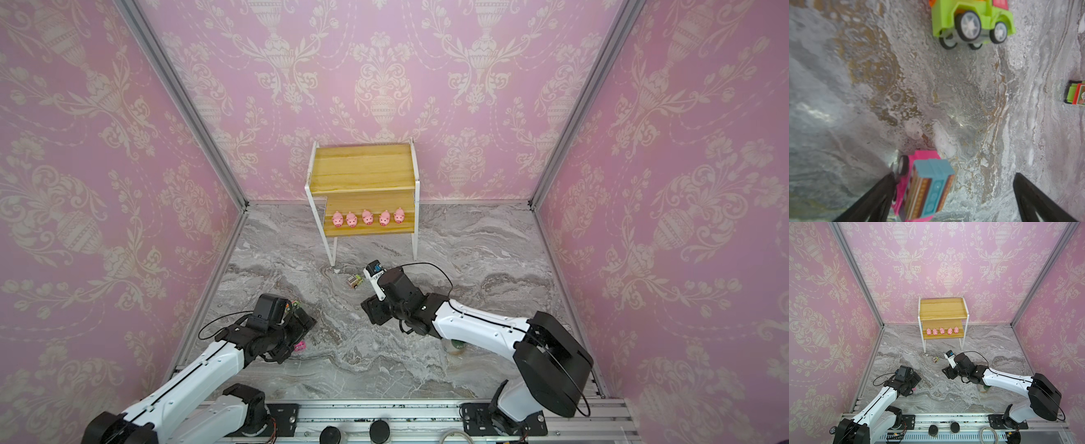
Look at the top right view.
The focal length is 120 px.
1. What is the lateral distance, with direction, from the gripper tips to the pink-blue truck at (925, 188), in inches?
0.7 in to the left
